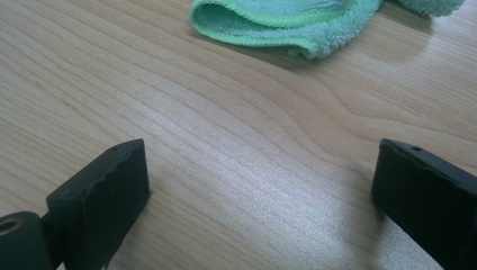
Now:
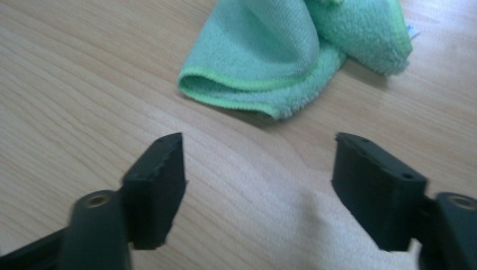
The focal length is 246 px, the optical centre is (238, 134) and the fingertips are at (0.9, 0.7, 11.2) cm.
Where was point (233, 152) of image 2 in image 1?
[259, 95]
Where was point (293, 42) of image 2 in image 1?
out of view
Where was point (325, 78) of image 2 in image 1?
[367, 14]
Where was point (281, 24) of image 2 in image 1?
out of view
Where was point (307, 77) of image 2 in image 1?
[346, 11]
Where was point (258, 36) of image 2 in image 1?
out of view
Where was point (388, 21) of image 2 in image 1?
out of view
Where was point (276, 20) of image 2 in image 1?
out of view
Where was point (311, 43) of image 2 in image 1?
out of view
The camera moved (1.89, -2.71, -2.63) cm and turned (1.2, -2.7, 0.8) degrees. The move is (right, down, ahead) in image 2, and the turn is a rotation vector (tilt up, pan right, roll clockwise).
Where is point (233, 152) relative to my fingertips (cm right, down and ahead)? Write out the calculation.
Same point in image 1: (259, 95)
Lens distortion: small
With the camera's turn undone = (259, 95) rotated by (-1.2, 2.7, -0.8) degrees = (270, 100)
Disparity in y = 100 - 152 = -52 px
Pixels from centre = 100 - 134 = -34 px
Depth = (focal length * move down - pixels from centre * move ahead) / disparity = (246 * (-2.71) - (-34) * (-2.63)) / (-52) = (-666.66 - 89.42) / (-52) = -756.08 / (-52) = 14.5 cm
Right of the camera = (x - centre x) * depth / focal length = (233 - 238) * 14.5 / 246 = -0.3 cm
Down from the camera = (y - centre y) * depth / focal length = (152 - 134) * 14.5 / 246 = 1.1 cm
Offset = (right, down, depth) - fingertips = (-0.3, 1.1, 14.5) - (0.9, 0.7, 11.2) = (-1.2, 0.4, 3.3) cm
Between the fingers? no
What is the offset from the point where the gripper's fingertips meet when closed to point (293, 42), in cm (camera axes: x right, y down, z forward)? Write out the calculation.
Same point in image 1: out of view, so can't triangulate
Estimated depth: about 15.0 cm
Right of the camera = (x - centre x) * depth / focal length = (293 - 238) * 15.0 / 246 = 3.4 cm
Down from the camera = (y - centre y) * depth / focal length = (42 - 134) * 15.0 / 246 = -5.6 cm
Offset = (right, down, depth) - fingertips = (3.4, -5.6, 15.0) - (0.9, 0.7, 11.2) = (2.5, -6.3, 3.8) cm
Between the fingers? no
